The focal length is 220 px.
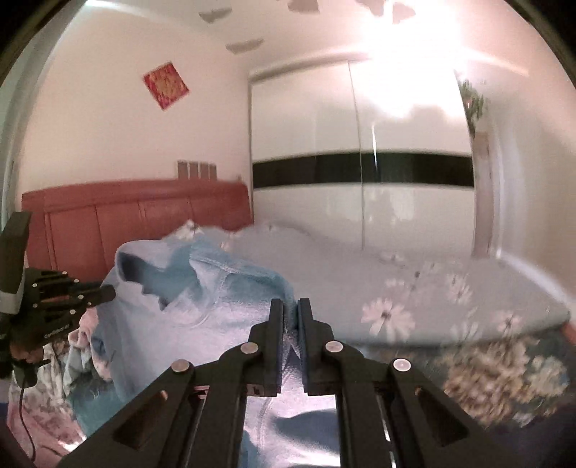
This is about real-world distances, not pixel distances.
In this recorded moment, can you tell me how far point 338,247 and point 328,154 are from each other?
80.8cm

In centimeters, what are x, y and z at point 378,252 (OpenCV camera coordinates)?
(66.4, 3.9, 150.5)

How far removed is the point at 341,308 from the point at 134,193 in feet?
3.753

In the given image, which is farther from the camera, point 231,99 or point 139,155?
point 231,99

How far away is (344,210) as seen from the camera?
71.14 inches

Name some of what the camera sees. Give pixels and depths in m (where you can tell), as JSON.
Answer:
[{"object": "sweatshirt", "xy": [201, 310]}, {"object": "red headboard", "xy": [136, 216], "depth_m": 0.953}, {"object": "darker floral cover", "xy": [496, 378]}, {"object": "pale floral duvet", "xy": [396, 299], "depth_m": 0.761}, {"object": "white wardrobe", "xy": [360, 173], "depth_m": 1.689}]

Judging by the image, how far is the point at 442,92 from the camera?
46.66 inches

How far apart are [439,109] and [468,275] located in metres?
1.396

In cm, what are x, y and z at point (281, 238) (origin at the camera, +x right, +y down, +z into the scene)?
(-3.7, -5.6, 150.2)

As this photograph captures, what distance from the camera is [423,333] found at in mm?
533

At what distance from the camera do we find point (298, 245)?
1.531 meters

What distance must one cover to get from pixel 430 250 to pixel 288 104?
6.019ft

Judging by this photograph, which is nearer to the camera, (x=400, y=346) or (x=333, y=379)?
(x=333, y=379)

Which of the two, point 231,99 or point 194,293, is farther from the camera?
point 231,99

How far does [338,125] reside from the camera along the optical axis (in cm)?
166.5

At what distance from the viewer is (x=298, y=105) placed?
175.6cm

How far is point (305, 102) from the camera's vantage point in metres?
1.722

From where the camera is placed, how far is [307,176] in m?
1.876
